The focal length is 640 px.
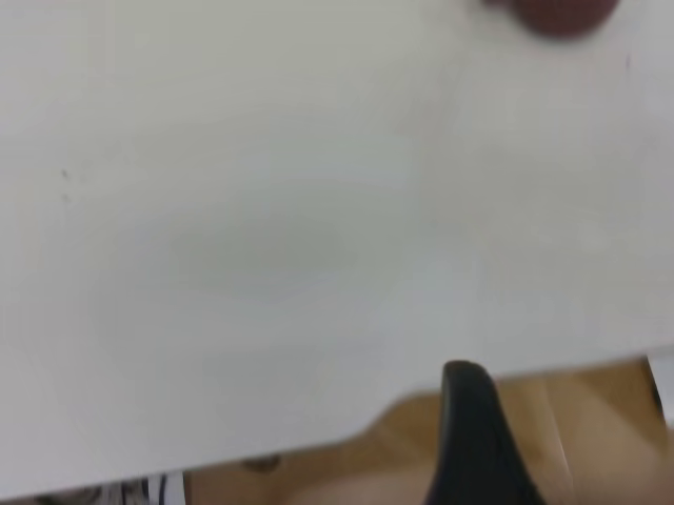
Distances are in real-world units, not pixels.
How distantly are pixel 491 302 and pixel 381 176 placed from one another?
5.32 inches

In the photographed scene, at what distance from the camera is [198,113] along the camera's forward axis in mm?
544

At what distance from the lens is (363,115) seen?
54.8 centimetres

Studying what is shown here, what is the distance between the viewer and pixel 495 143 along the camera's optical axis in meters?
0.542

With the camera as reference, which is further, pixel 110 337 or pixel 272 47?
pixel 272 47

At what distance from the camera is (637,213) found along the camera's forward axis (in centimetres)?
52.4

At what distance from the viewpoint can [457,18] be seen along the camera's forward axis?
582 millimetres

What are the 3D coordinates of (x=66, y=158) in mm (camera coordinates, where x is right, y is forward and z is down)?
(-225, 528, -83)

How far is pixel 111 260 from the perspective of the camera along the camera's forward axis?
50.0cm

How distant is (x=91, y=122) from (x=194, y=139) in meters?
0.086

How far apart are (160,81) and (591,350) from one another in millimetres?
411

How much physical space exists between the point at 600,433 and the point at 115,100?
1143mm

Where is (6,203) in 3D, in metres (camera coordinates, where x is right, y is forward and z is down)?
(-0.266, 0.514, -0.045)

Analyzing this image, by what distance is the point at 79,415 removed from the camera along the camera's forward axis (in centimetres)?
46.2

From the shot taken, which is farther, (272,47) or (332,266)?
(272,47)

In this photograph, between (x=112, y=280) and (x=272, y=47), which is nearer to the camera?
(x=112, y=280)

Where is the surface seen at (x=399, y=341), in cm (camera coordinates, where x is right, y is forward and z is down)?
(4.2, 48.4, 6.1)

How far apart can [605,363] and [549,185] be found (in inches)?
5.83

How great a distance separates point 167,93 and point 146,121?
0.032m

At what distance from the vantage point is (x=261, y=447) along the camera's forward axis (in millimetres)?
457

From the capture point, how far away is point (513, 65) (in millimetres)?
567
